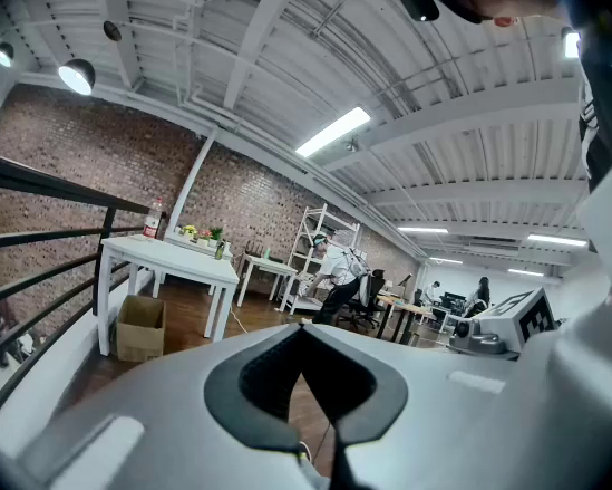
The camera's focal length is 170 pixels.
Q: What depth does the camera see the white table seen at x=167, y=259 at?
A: 73.7 cm
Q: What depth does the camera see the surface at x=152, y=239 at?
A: 85.9 cm
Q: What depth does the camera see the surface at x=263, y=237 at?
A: 296.4 cm
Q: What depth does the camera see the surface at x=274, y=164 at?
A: 290.9 cm
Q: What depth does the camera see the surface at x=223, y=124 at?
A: 207.2 cm
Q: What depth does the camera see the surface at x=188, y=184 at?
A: 205.2 cm
